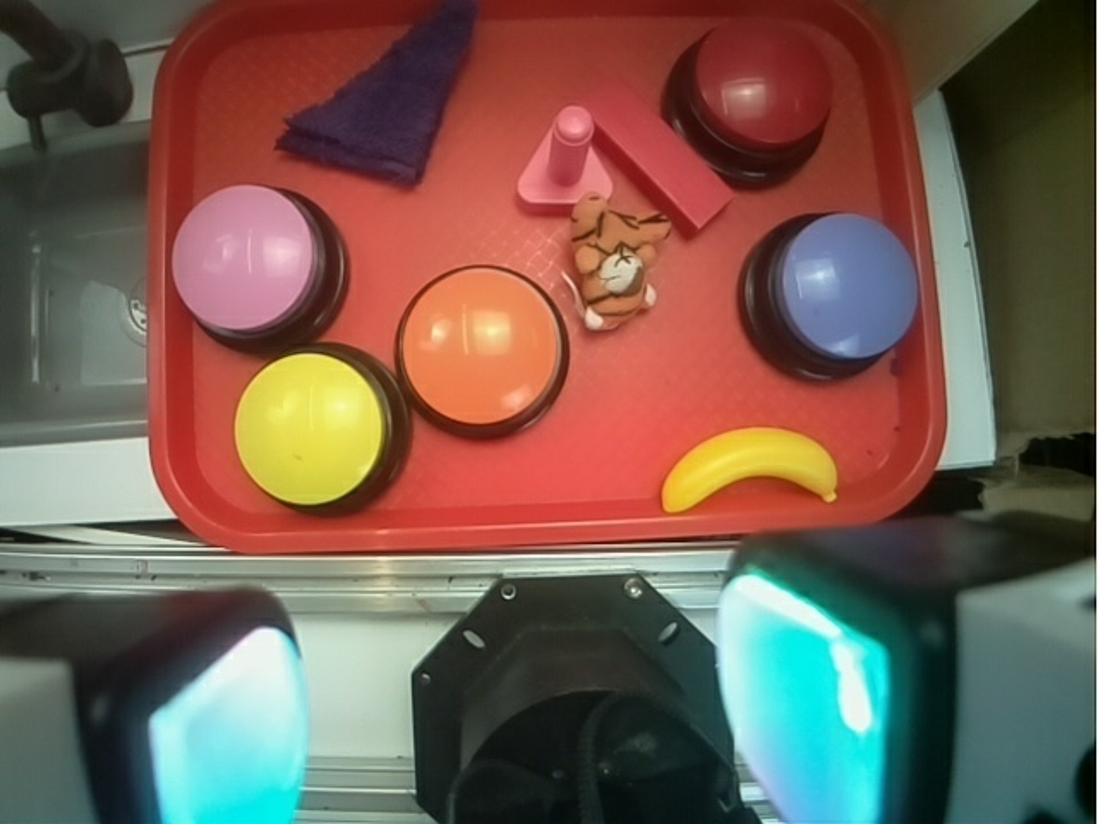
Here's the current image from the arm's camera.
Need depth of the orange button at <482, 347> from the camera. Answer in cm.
The depth is 26.0 centimeters.
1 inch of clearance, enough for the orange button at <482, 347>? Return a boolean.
false
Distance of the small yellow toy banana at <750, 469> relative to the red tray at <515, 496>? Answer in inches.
Close to 4.6 inches.
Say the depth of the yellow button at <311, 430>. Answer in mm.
It's roughly 256 millimeters from the lens.
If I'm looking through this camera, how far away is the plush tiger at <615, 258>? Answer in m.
About 0.264 meters from the camera.
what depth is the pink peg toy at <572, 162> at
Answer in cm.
Close to 25.9 centimeters.
